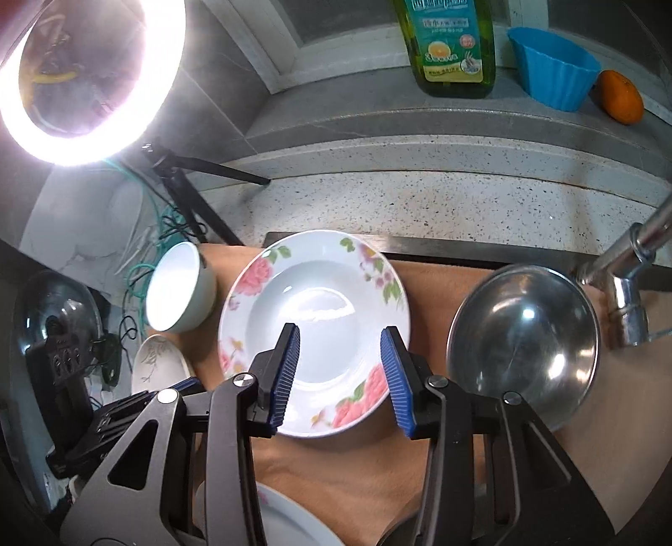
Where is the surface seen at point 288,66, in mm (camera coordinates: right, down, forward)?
(-73, -298, 293)

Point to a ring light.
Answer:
(83, 79)

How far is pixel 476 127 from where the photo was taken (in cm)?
21.0

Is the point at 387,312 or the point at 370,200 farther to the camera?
the point at 370,200

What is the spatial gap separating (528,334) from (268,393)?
167 mm

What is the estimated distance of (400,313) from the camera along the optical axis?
0.17 metres

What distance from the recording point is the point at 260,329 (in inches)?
9.33

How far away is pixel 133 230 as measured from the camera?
0.44 m

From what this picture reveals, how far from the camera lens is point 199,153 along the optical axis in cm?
35.4

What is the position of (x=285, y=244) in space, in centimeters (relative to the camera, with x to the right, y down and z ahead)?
(-4.9, -2.3, 23.8)

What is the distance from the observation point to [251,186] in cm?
39.2

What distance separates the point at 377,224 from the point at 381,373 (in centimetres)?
16.5

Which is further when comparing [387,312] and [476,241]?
[476,241]

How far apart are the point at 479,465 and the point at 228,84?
0.49 meters

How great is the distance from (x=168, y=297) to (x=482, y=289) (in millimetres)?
289

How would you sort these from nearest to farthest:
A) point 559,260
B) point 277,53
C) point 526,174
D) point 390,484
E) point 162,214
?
point 390,484 → point 559,260 → point 526,174 → point 277,53 → point 162,214

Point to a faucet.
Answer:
[630, 272]

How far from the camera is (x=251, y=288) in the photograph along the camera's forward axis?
239 mm

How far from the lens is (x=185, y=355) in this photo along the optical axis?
0.896ft
